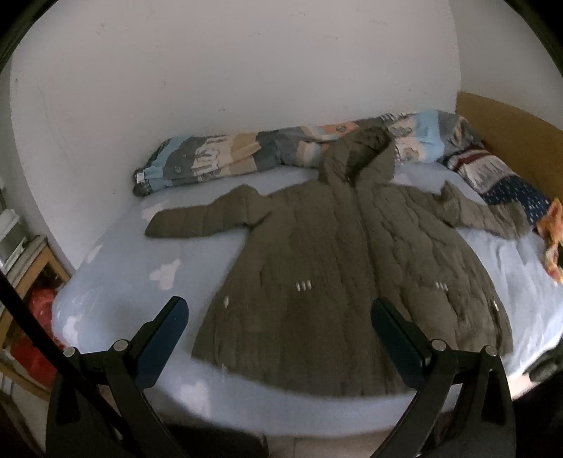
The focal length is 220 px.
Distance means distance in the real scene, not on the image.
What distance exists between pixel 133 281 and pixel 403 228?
0.665 meters

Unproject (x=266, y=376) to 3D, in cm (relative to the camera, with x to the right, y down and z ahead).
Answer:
(-1.8, 19.9, 26.1)

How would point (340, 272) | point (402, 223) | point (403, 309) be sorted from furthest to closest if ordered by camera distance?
1. point (402, 223)
2. point (340, 272)
3. point (403, 309)

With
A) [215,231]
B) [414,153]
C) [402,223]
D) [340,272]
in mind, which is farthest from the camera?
[414,153]

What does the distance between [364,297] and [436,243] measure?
0.721 ft

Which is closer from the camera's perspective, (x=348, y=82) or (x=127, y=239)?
(x=127, y=239)

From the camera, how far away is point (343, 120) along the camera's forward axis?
1145mm

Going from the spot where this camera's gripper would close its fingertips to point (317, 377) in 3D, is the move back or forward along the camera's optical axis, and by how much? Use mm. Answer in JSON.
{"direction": "forward", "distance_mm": 119}

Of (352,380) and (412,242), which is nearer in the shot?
(352,380)

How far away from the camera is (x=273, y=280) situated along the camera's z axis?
0.370 metres

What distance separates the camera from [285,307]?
0.326 meters

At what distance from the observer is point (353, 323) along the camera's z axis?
0.286 metres

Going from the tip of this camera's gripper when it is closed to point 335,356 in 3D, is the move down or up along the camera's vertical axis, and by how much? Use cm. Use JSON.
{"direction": "down", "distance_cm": 13.2}

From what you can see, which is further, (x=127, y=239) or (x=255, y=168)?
(x=255, y=168)

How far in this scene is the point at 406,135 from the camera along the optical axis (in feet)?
2.503

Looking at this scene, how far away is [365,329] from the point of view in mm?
275

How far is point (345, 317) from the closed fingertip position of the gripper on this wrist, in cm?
21.0

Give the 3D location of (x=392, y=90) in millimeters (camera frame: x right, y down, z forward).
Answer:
(689, -879, 969)

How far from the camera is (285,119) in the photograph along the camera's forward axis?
117.8 cm

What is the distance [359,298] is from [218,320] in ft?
0.745

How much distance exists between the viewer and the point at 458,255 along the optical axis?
329mm

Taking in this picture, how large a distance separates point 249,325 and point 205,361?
0.344ft

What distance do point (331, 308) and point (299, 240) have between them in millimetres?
174

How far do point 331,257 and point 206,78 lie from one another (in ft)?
4.217

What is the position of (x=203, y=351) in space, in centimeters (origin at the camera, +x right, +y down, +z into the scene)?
(-11.9, 18.2, 29.2)

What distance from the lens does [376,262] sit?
366mm

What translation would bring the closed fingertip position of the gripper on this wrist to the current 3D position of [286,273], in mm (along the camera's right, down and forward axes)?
(13, 32, 249)
